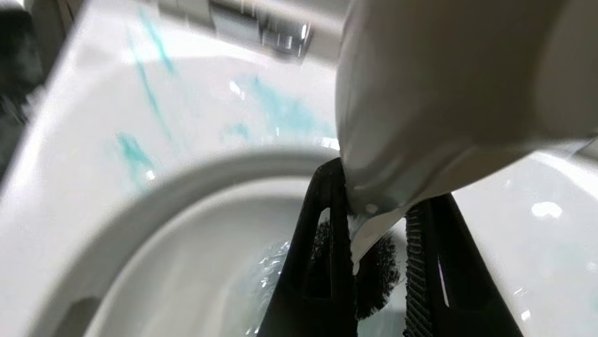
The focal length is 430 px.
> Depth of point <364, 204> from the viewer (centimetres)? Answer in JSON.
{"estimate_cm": 10.3}
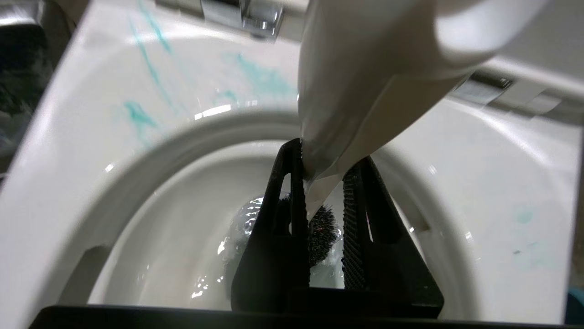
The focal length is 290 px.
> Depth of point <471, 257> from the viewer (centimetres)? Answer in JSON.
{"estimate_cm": 21.0}
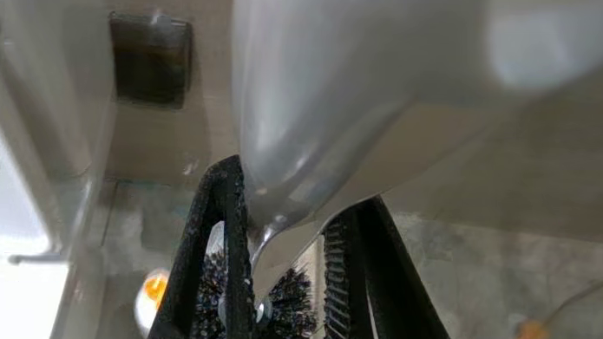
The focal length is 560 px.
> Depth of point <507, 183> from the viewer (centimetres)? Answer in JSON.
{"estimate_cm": 94.1}
